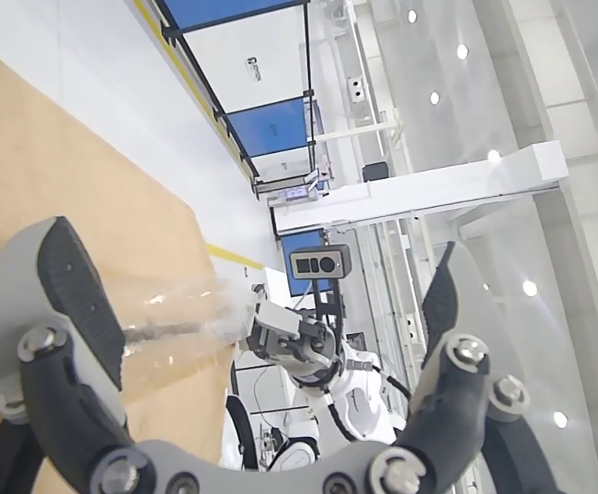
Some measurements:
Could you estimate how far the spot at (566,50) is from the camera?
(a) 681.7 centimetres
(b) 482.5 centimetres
(a)
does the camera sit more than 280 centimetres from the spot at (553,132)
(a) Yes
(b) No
(a)
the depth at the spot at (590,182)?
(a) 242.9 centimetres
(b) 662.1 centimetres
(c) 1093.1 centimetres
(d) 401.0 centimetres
(b)
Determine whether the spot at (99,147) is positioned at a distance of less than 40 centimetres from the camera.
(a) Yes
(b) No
(a)
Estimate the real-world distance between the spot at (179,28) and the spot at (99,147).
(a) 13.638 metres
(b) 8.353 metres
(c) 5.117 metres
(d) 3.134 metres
(d)
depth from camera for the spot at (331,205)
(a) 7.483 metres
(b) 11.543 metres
(a)
